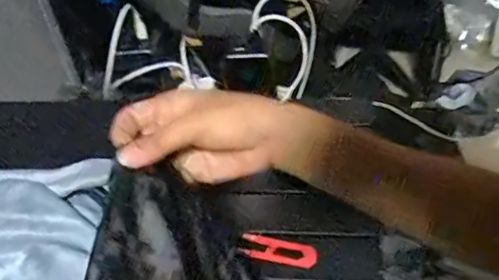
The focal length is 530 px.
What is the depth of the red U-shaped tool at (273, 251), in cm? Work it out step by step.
Edge pixels: (239, 243), (318, 259)
Real size parallel to the image plane ≈ 8.0 cm
Size in pixels = √((318 − 239)² + (259 − 243)²) = 81 px
Depth = focal length × real size / size in pixels = 530 × 8.0 / 81 = 52.3 cm
